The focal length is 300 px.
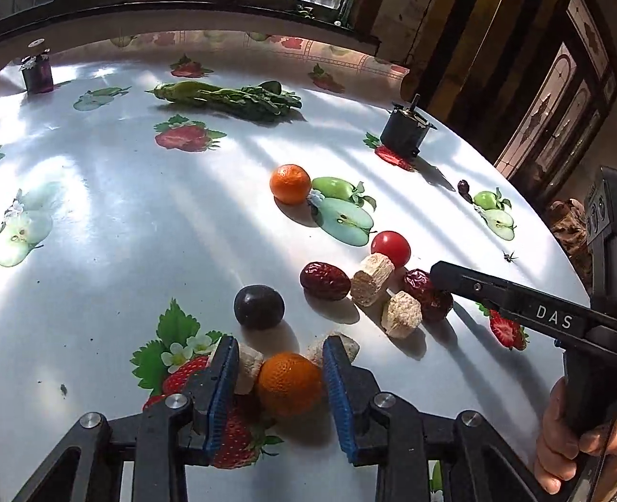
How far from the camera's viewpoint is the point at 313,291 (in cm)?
18.3

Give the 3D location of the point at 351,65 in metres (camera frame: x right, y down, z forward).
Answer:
(0.100, -0.398, 0.540)

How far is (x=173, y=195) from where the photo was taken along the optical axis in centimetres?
21.0

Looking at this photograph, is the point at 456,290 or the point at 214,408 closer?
the point at 214,408

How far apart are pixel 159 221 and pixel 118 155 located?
105mm

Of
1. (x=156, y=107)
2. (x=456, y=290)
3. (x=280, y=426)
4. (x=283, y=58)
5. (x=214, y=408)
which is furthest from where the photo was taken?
(x=283, y=58)

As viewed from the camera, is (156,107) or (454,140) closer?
(156,107)

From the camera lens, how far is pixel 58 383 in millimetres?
100

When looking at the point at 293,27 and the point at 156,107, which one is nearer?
the point at 156,107

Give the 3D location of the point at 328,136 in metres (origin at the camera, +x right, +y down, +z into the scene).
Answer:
(0.027, -0.148, 0.361)

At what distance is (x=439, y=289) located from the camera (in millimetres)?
196

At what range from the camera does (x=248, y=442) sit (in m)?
0.119

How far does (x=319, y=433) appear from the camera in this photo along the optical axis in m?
0.133

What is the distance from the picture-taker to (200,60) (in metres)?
0.442

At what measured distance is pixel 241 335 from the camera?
0.156 meters

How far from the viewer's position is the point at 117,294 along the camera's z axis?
0.476 ft

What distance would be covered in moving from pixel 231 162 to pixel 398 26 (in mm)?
1383

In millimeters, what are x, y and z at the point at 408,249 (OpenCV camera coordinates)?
(78, -2, 219)

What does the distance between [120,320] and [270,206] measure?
0.471 feet

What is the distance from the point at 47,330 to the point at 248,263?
0.449 ft

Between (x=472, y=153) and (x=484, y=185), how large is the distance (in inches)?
3.01

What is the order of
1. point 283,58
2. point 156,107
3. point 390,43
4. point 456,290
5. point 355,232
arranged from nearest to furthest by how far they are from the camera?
point 456,290, point 355,232, point 156,107, point 283,58, point 390,43

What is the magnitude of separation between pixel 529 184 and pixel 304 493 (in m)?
3.739
